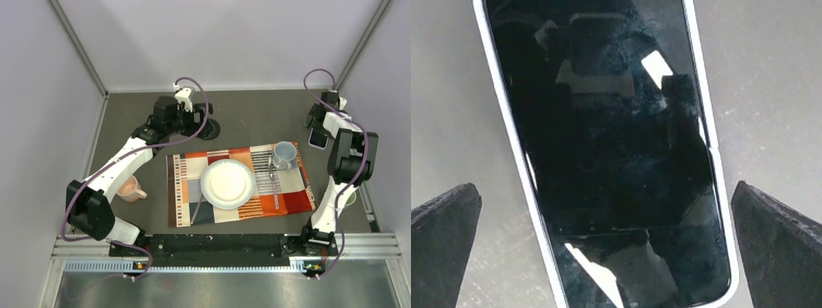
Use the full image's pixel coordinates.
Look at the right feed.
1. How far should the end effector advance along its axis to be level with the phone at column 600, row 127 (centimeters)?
Close to 2.8cm.
